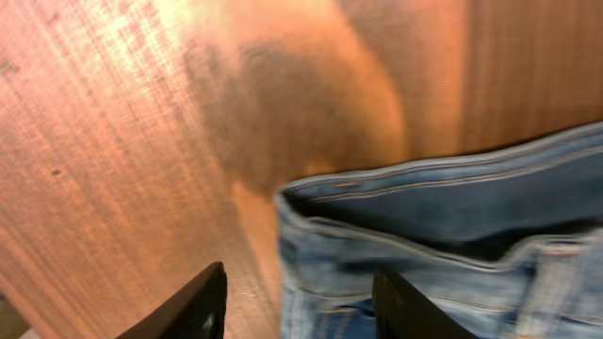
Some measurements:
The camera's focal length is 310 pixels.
- how much distance between gripper fingers and the cloth at (480,222)
I need it in m. Return JSON.
- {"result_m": 0.078}
